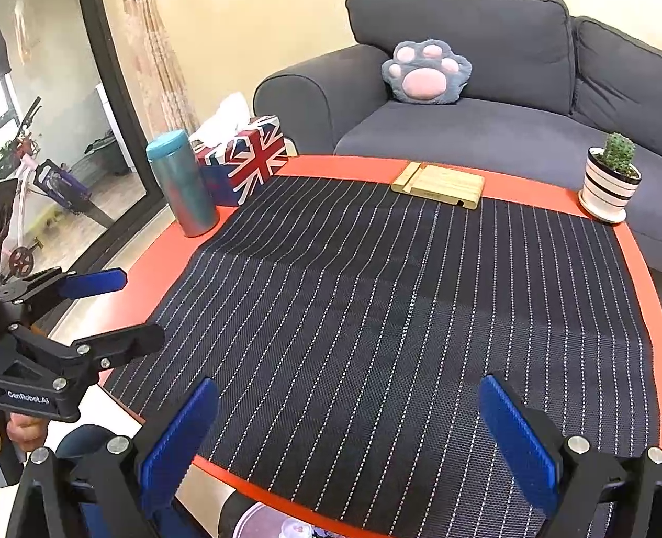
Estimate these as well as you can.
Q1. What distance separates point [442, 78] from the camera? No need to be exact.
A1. ~81 centimetres

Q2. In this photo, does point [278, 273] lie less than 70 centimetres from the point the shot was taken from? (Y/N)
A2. Y

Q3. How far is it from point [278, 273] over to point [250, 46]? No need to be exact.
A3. ~119 centimetres

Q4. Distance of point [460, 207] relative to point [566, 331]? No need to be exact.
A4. ~23 centimetres

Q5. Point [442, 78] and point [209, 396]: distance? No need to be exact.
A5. ~102 centimetres

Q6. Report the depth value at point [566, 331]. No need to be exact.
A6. ~25 centimetres

